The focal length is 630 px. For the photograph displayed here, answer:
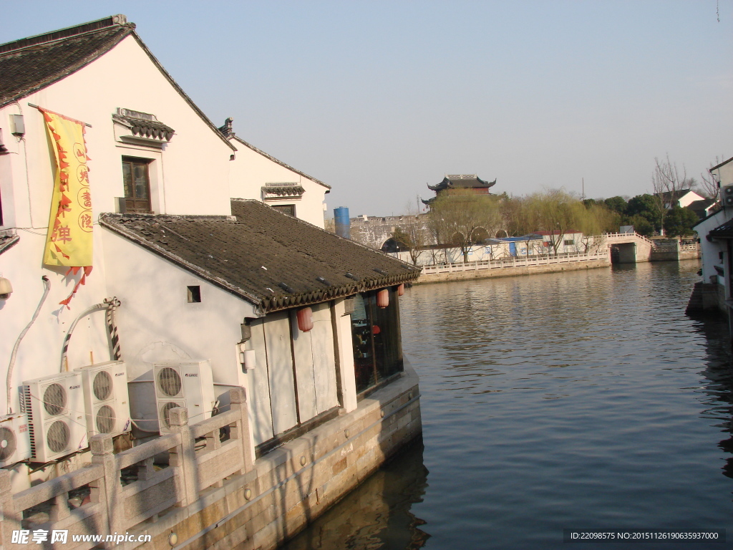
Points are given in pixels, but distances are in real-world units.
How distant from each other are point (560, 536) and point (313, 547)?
3330mm

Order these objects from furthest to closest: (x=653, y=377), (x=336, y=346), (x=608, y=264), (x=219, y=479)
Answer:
(x=608, y=264), (x=653, y=377), (x=336, y=346), (x=219, y=479)

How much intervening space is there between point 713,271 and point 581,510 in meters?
23.0

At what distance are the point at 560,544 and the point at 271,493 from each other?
3877 mm

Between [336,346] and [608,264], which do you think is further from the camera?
[608,264]

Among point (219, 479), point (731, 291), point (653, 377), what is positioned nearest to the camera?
point (219, 479)

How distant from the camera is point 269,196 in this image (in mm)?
16062

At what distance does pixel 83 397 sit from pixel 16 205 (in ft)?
8.12

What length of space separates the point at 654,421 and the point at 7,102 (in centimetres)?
1272

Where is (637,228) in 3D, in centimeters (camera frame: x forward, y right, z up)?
(7569, 3237, 560)

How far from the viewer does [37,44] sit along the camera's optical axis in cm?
1123

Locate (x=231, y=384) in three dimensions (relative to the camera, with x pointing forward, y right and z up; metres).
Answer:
(8.06, -1.72, -1.40)

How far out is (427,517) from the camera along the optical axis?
9594 mm

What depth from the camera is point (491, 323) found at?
96.8 feet

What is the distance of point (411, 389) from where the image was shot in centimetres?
1215

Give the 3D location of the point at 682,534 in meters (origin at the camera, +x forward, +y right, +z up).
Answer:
(8.39, 4.19, -3.44)

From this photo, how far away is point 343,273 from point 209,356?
3.05 m

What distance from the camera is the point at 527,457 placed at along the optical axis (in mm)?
11609

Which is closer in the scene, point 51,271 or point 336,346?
point 51,271

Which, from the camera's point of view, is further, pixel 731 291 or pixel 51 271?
pixel 731 291

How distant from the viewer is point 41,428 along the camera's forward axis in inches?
289

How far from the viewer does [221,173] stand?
11.6 meters

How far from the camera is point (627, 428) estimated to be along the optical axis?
12.8 meters
